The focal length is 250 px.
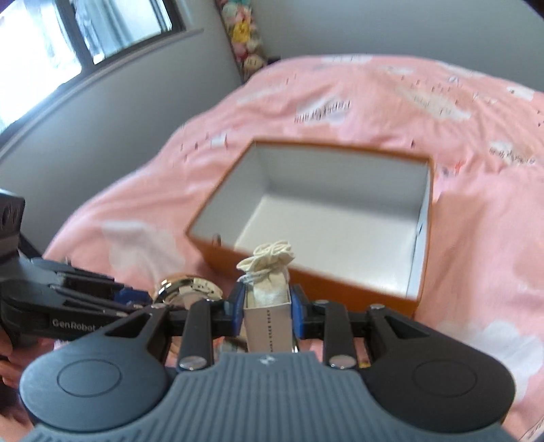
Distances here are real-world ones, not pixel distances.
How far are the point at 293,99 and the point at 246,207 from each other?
43.1 centimetres

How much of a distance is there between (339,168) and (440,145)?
28.9 cm

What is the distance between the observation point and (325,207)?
0.446 m

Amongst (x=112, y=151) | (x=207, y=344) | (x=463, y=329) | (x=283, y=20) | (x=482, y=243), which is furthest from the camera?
(x=283, y=20)

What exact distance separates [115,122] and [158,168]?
110.5 cm

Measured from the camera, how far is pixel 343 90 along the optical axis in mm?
609

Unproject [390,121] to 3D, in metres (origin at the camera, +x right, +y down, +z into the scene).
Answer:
(0.293, -0.256, 0.524)

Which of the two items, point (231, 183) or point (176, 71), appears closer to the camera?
point (231, 183)

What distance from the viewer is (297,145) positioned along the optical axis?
0.398m

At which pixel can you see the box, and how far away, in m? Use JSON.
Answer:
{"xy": [340, 285], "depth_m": 0.235}

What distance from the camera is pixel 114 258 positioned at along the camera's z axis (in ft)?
1.186

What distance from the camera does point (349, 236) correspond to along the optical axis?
1.304 ft

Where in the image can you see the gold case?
(187, 289)

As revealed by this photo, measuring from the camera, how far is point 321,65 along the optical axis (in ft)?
3.283

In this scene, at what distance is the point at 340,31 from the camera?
1513 millimetres

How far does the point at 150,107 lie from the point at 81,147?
54.4 centimetres

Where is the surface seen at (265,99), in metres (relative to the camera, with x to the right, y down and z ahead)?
(-0.010, -0.414, 0.745)

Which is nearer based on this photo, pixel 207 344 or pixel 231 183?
pixel 207 344

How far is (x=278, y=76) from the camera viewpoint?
983 millimetres
